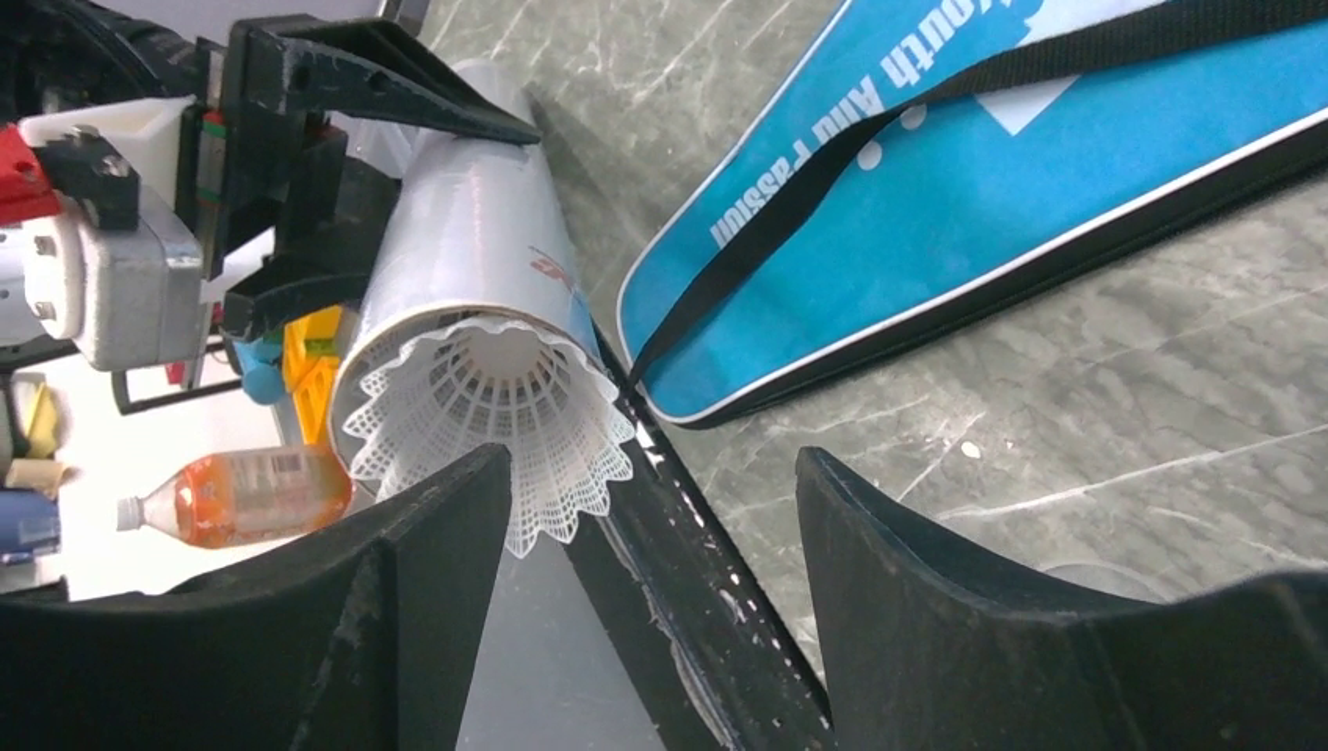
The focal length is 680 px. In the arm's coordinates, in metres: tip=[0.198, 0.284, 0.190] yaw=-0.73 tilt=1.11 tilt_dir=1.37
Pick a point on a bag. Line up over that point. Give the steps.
Bag: at (974, 152)
Where the gripper would land: (976, 422)
Error right in the picture: about 0.008 m
Error up in the picture: about 0.104 m
Picture right, in the arm's axes = (cos(yaw), sin(yaw)) = (cos(-0.73), sin(-0.73)) = (0.745, -0.667)
Picture up, in the arm's axes = (-sin(yaw), cos(yaw)) = (0.667, 0.745)
Move = error right * picture right + error up * picture up = 0.008 * (0.745, -0.667) + 0.104 * (0.667, 0.745) = (0.075, 0.072) m
Goal = tip + move = (0.198, 0.284) + (0.075, 0.072) = (0.273, 0.356) m
Length of the move = sqrt(0.075^2 + 0.072^2) = 0.104 m
Lined up to begin with (within 0.02 m)? 0.104 >= 0.02, so no
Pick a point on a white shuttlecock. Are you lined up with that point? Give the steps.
White shuttlecock: at (486, 382)
Where the gripper would land: (976, 422)
Error right in the picture: about -0.061 m
Error up in the picture: about 0.016 m
Picture right, in the arm's axes = (cos(yaw), sin(yaw)) = (cos(-0.73), sin(-0.73)) = (0.745, -0.667)
Picture up, in the arm's axes = (-sin(yaw), cos(yaw)) = (0.667, 0.745)
Move = error right * picture right + error up * picture up = -0.061 * (0.745, -0.667) + 0.016 * (0.667, 0.745) = (-0.035, 0.053) m
Goal = tip + move = (0.198, 0.284) + (-0.035, 0.053) = (0.163, 0.337) m
Length of the move = sqrt((-0.035)^2 + 0.053^2) = 0.064 m
Lined up (within 0.02 m)? 0.064 >= 0.02, so no
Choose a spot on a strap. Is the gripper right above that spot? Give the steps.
Strap: at (1169, 35)
Where the gripper would land: (976, 422)
Error right in the picture: about 0.070 m
Error up in the picture: about 0.127 m
Picture right, in the arm's axes = (cos(yaw), sin(yaw)) = (cos(-0.73), sin(-0.73)) = (0.745, -0.667)
Picture up, in the arm's axes = (-sin(yaw), cos(yaw)) = (0.667, 0.745)
Move = error right * picture right + error up * picture up = 0.070 * (0.745, -0.667) + 0.127 * (0.667, 0.745) = (0.137, 0.048) m
Goal = tip + move = (0.198, 0.284) + (0.137, 0.048) = (0.335, 0.332) m
Length of the move = sqrt(0.137^2 + 0.048^2) = 0.145 m
Lined up (within 0.02 m)? 0.145 >= 0.02, so no
